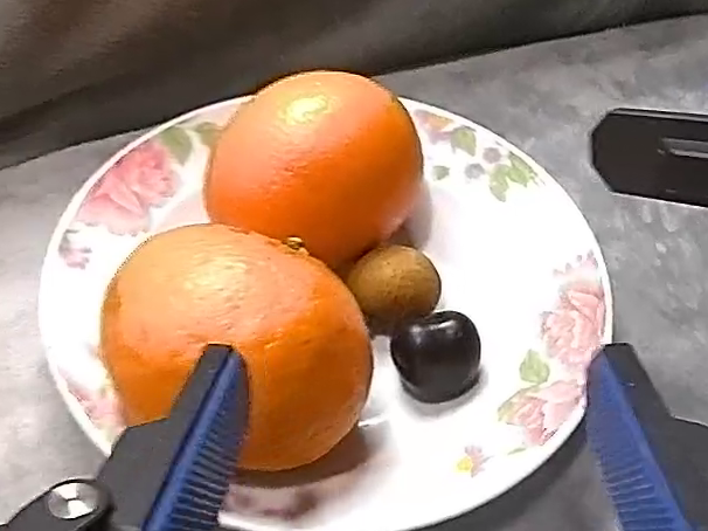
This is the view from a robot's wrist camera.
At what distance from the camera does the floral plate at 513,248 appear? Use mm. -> around 248mm
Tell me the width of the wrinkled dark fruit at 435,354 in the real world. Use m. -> around 0.025m
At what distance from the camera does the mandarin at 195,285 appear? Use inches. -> around 6.2in
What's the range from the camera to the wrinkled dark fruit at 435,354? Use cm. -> around 20.4cm
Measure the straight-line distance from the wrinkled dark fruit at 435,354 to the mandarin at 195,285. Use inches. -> around 3.1in
